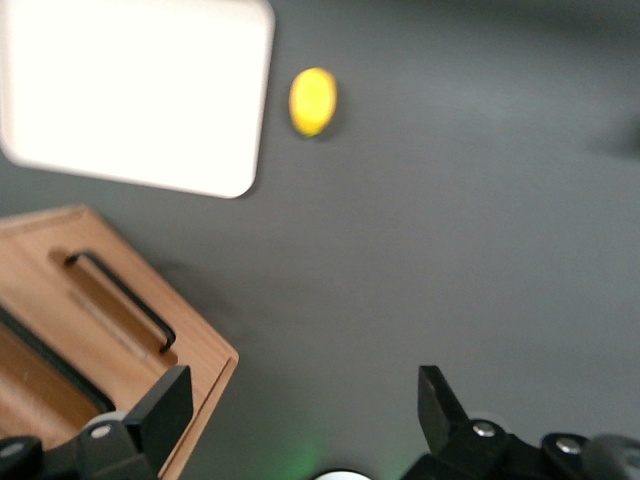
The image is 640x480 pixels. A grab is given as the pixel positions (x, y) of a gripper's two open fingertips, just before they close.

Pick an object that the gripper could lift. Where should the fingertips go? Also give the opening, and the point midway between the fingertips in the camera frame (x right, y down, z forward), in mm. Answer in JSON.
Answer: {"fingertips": [[287, 103], [339, 104]], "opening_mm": 72, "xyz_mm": [-15, -186, 524]}

